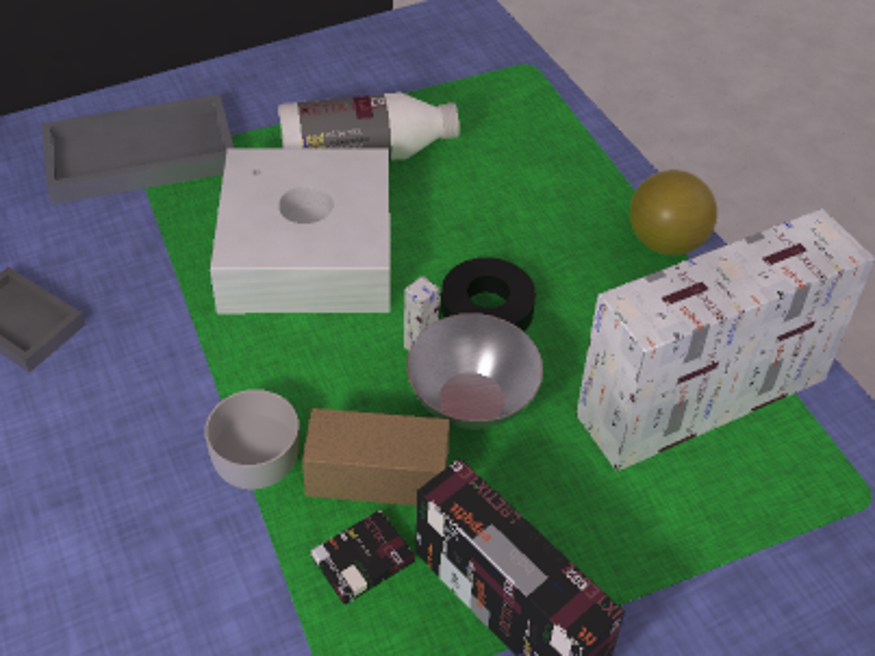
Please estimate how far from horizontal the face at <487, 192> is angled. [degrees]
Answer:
0
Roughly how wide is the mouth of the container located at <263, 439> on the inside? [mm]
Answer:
58
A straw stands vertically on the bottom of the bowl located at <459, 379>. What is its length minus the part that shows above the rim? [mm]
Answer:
38
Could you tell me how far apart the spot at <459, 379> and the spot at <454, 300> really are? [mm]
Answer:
62
